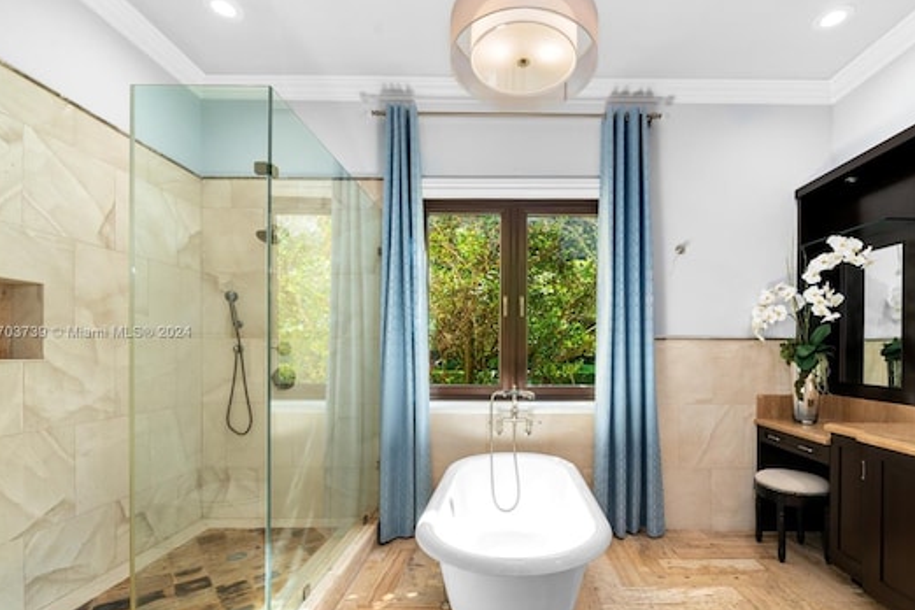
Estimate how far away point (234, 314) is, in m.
1.875
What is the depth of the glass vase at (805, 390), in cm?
281.2
